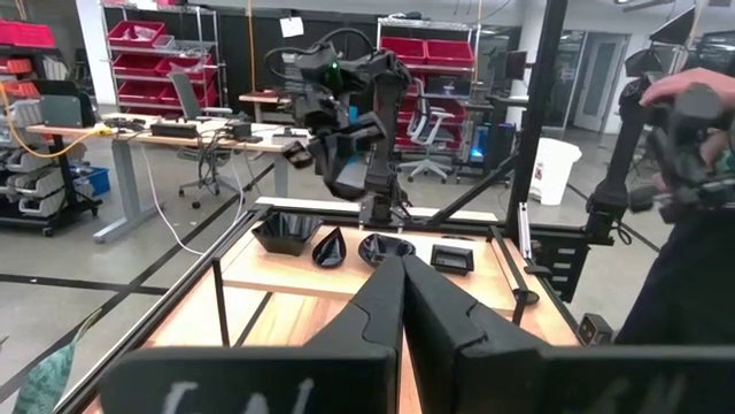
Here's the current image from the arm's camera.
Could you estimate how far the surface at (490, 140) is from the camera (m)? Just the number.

4.05

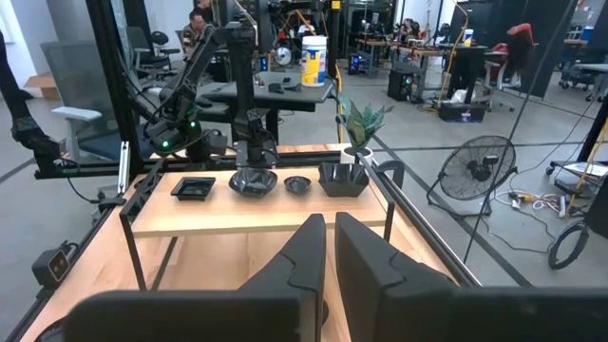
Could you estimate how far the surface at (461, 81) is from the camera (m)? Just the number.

4.27

